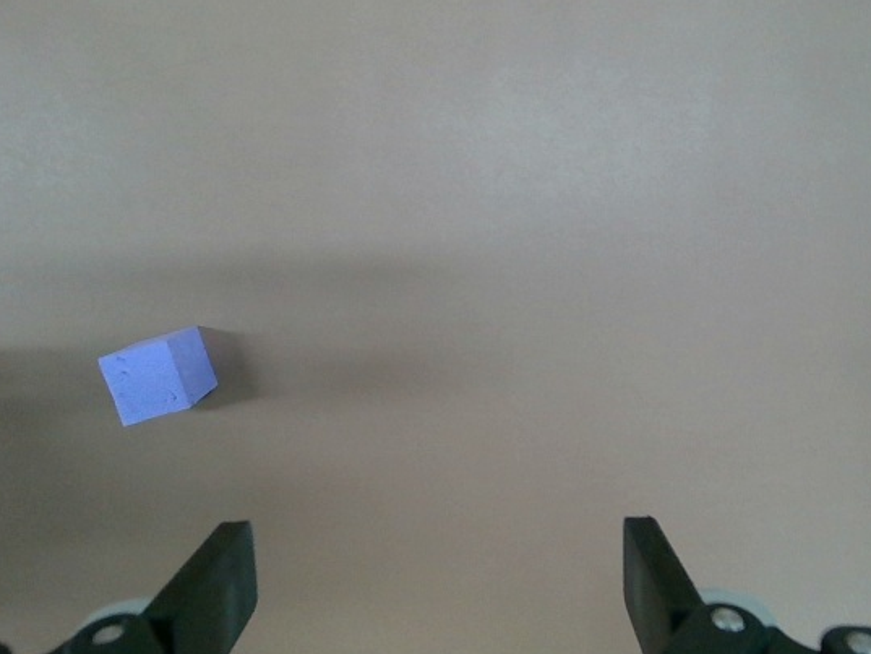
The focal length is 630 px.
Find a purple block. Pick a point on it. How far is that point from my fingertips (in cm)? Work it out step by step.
Where the fingertips would meet: pixel (441, 526), depth ≈ 16.4 cm
Purple block: pixel (156, 377), depth ≈ 51.2 cm
Forward = object depth - fingertip depth = 51.2 - 16.4 = 34.8 cm
Right of the fingertips ≈ -25.7 cm
Down from the fingertips ≈ 0.5 cm
Straight-line distance = √(forward² + right² + down²) = √(34.8² + (-25.7)² + 0.5²) = 43.3 cm
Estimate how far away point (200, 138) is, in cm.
54.4
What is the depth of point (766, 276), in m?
0.586
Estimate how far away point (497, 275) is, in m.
0.576
